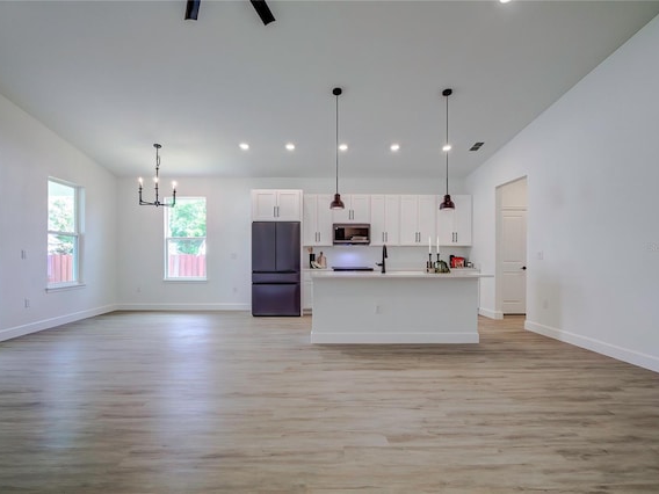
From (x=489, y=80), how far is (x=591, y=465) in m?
4.05

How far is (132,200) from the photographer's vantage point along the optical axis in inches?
263

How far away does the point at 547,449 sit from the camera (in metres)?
2.01

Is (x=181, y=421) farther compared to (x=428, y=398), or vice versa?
(x=428, y=398)

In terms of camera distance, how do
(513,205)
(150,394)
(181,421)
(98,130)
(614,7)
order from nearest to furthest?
(181,421), (150,394), (614,7), (98,130), (513,205)

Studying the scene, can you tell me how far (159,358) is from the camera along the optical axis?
141 inches

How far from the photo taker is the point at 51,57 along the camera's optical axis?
3.58 metres

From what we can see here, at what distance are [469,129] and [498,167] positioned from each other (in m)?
1.16

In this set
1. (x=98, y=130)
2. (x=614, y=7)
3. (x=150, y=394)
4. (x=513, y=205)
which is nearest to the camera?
(x=150, y=394)

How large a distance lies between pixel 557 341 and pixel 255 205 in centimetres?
528

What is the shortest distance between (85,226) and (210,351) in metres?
3.96

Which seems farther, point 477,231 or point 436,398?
point 477,231

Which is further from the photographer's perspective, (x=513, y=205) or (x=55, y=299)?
(x=513, y=205)

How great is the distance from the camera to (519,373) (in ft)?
10.7

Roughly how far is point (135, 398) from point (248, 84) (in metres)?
3.69

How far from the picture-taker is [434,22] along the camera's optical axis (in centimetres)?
337

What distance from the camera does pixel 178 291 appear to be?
22.0ft

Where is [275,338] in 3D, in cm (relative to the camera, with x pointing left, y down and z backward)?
(77, 128, -457)

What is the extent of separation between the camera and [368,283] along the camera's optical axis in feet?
14.2

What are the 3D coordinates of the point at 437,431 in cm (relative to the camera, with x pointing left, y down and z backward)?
(-71, 121, -217)

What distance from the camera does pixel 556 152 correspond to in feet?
15.3

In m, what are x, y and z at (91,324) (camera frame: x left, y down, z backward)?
(4.00, 1.29, -5.31)

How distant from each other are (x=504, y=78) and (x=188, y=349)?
5.16 metres
